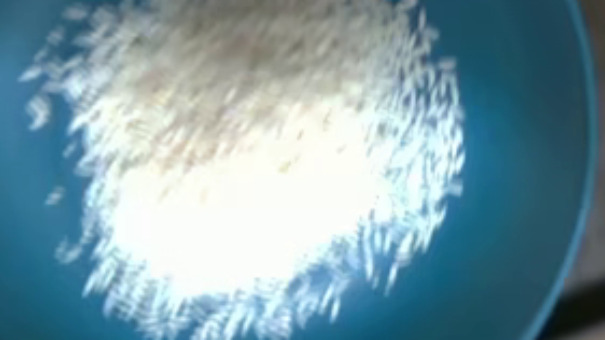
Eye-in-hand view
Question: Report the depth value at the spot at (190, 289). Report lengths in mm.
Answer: 236 mm.

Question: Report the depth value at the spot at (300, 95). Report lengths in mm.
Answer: 225 mm.

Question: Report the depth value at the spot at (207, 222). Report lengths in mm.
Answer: 233 mm.

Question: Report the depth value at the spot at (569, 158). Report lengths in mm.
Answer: 185 mm.

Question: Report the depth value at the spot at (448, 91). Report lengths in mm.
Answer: 224 mm.

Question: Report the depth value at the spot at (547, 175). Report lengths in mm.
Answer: 194 mm.

